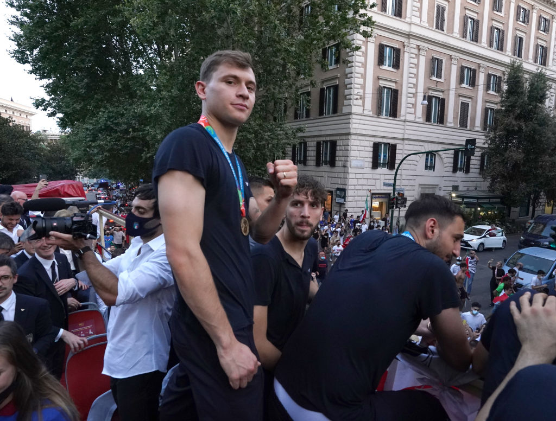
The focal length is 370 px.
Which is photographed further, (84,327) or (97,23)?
(97,23)

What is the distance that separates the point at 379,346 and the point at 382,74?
23847mm

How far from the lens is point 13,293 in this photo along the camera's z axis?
10.2ft

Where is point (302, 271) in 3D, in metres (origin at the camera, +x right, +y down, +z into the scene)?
(0.15, 0.38, 2.29)

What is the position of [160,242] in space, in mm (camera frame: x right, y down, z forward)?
(-756, 204, 2396)

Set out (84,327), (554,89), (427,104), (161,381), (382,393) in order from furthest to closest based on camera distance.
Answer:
1. (554,89)
2. (427,104)
3. (84,327)
4. (161,381)
5. (382,393)

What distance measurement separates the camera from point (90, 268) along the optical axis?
1.91m

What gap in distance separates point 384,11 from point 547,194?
18.6 meters

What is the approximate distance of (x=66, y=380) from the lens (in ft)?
9.76

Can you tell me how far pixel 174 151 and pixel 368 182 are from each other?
23.1 meters

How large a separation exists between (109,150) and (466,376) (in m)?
19.2

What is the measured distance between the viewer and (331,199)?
24.0 m

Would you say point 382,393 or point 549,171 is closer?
point 382,393

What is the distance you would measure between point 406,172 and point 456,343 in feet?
80.9

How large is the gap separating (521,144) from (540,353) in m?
29.5

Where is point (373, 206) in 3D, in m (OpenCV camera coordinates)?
(6.11, -0.26, 23.92)

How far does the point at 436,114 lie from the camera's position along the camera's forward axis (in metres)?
25.7

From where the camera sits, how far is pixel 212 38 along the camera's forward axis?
14609 millimetres

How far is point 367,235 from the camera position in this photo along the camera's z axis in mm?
2031

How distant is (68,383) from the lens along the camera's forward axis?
3.01 meters

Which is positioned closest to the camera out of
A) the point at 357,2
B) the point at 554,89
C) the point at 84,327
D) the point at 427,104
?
the point at 84,327

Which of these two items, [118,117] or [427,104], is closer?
[118,117]

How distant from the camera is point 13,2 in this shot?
708 inches
